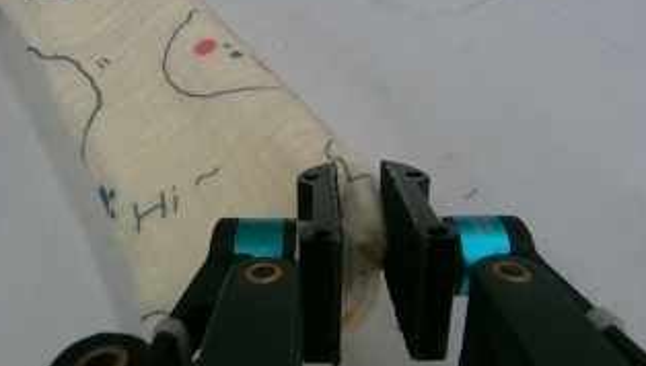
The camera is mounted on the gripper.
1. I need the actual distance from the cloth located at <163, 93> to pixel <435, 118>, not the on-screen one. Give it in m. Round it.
0.09 meters
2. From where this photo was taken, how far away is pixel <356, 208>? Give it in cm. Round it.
10 centimeters
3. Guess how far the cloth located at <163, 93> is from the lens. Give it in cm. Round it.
15 centimeters
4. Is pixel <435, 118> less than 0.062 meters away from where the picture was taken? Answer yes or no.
no
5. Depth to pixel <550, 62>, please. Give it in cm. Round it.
15 centimeters
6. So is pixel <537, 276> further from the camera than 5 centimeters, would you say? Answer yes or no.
yes
